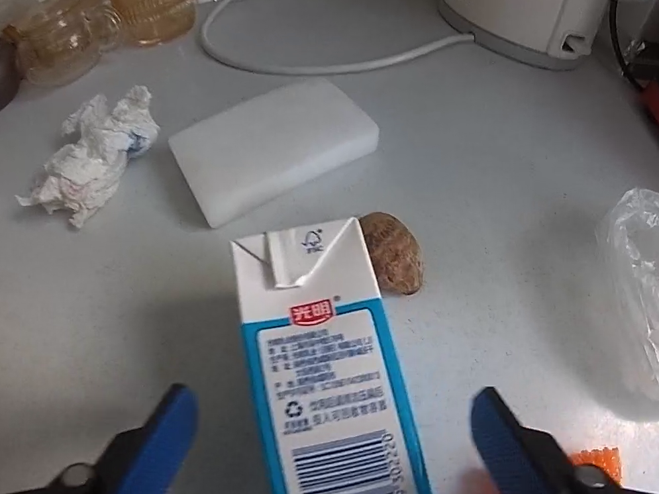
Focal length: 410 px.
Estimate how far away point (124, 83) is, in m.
0.26
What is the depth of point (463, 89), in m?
0.25
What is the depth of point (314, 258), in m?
0.12
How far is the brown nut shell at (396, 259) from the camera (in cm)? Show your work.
Actual size ~ 3.8 cm
Endpoints: (382, 212), (407, 295)
Size in pixels = sqrt((407 - 382)**2 + (295 - 212)**2) = 87 px
Depth = focal length * actual size / size in pixels = 410 * 3.8 / 87 = 17.9 cm
